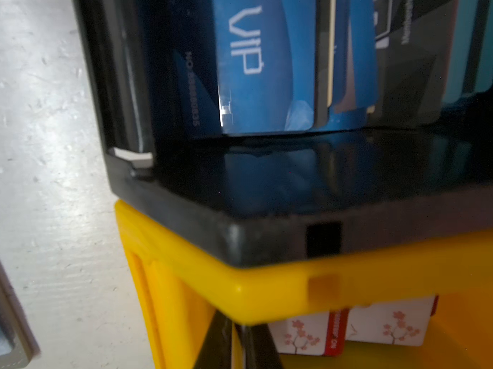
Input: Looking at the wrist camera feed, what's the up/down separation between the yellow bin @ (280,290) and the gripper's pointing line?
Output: Up: 4.8 centimetres
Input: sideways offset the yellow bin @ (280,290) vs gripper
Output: Right: 0.8 centimetres
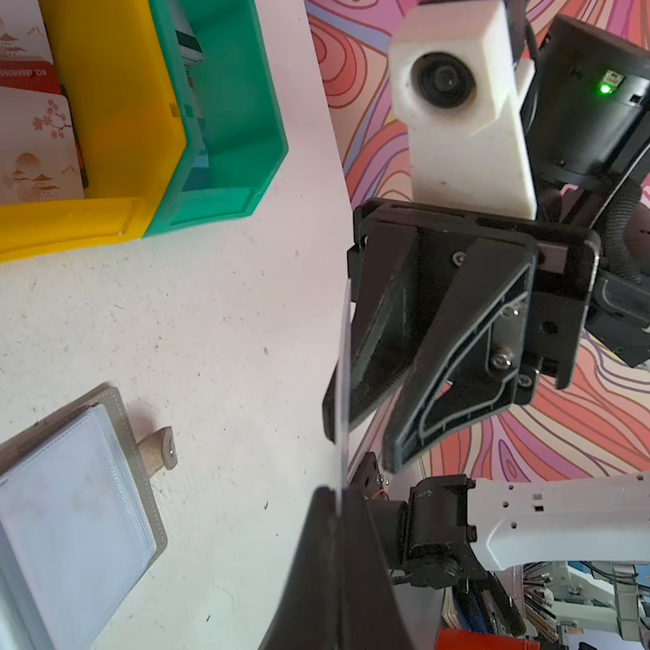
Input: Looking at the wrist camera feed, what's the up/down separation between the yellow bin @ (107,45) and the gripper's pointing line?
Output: Up: 7.9 centimetres
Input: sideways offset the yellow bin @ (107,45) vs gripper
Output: Left: 11.7 centimetres
